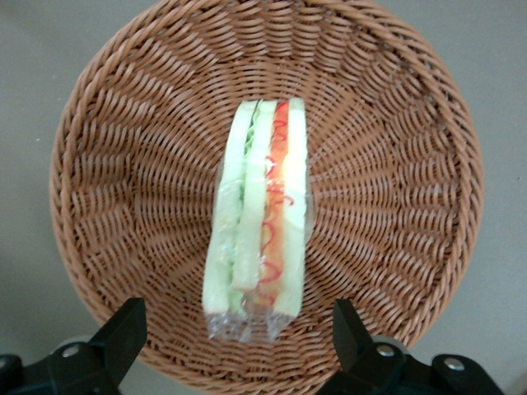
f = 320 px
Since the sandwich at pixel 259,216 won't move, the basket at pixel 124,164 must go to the right in the image to meet it.
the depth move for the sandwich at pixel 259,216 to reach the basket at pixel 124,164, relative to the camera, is farther
